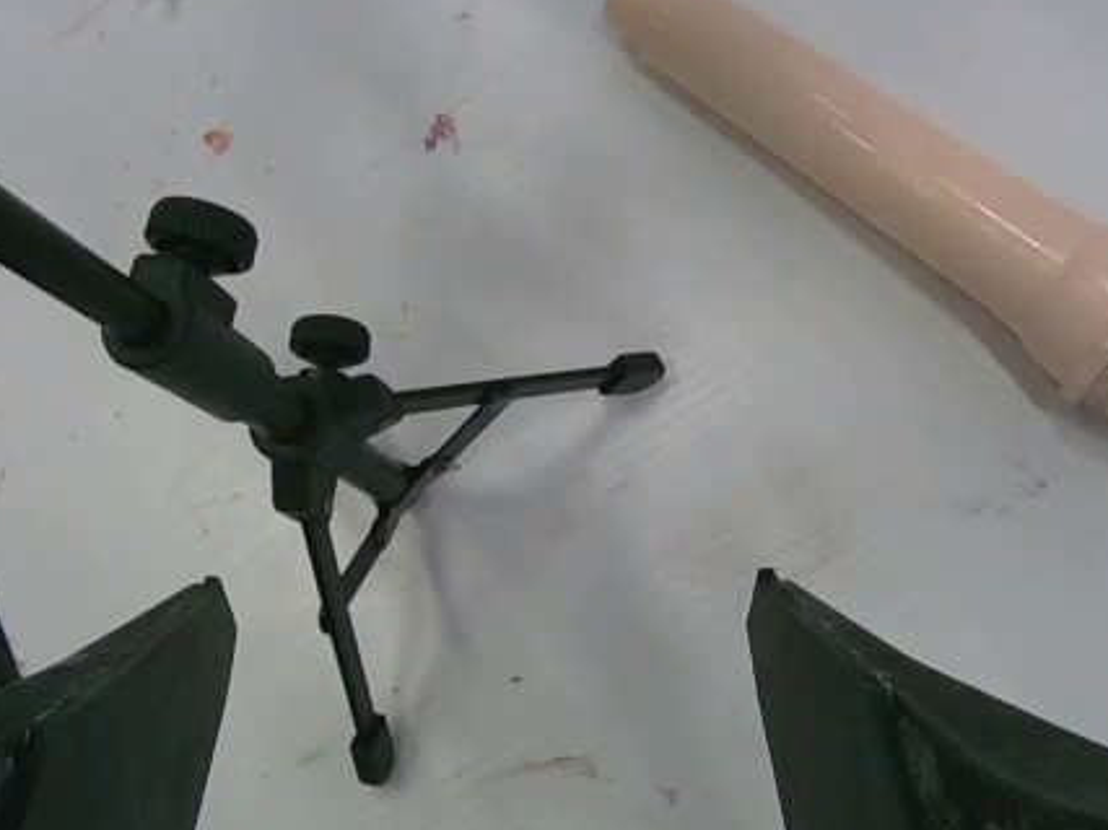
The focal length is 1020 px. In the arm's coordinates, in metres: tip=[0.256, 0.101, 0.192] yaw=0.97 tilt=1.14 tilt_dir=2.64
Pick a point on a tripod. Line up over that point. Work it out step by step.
Tripod: pixel (164, 317)
Spot straight below the gripper: (628, 678)
Error right in the image ≈ -0.068 m
Error up in the image ≈ 0.058 m
Image right, in the arm's axes = (cos(yaw), sin(yaw)) = (cos(0.97), sin(0.97)) = (0.565, 0.825)
Image up, in the arm's axes = (-sin(yaw), cos(yaw)) = (-0.825, 0.565)
Move = error right * image right + error up * image up = -0.068 * (0.565, 0.825) + 0.058 * (-0.825, 0.565) = (-0.086, -0.023) m
Goal = tip + move = (0.256, 0.101) + (-0.086, -0.023) = (0.170, 0.078) m
Distance to move = sqrt((-0.086)^2 + (-0.023)^2) = 0.089 m
Lined up to begin with (within 0.02 m)? 0.089 >= 0.02, so no
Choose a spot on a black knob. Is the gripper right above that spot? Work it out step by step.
Black knob: pixel (198, 226)
Spot straight below the gripper: (628, 678)
Error right in the image ≈ -0.064 m
Error up in the image ≈ 0.079 m
Image right, in the arm's axes = (cos(yaw), sin(yaw)) = (cos(0.97), sin(0.97)) = (0.565, 0.825)
Image up, in the arm's axes = (-sin(yaw), cos(yaw)) = (-0.825, 0.565)
Move = error right * image right + error up * image up = -0.064 * (0.565, 0.825) + 0.079 * (-0.825, 0.565) = (-0.101, -0.008) m
Goal = tip + move = (0.256, 0.101) + (-0.101, -0.008) = (0.155, 0.093) m
Distance to move = sqrt((-0.101)^2 + (-0.008)^2) = 0.101 m
Lined up (within 0.02 m)? 0.101 >= 0.02, so no
